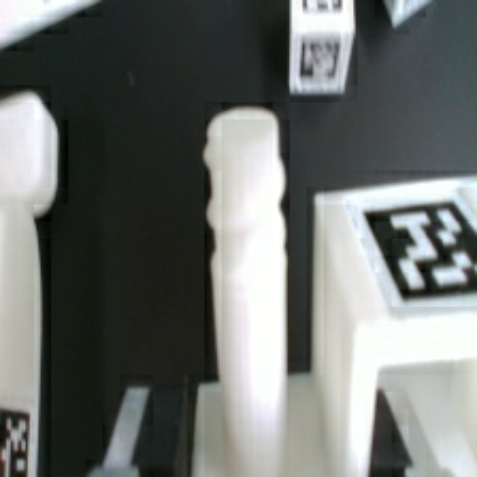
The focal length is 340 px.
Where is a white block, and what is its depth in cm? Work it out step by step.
Position in the image: (322, 33)
Edges: (290, 46), (350, 46)
Apparent size = 350 - 290 = 60 px
Physical size: about 3.0 cm
Distance = focal length * physical size / apparent size = 340 * 3.0 / 60 = 17.0 cm
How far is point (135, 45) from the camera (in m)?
0.214
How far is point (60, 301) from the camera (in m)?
0.186
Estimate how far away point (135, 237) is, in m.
0.189
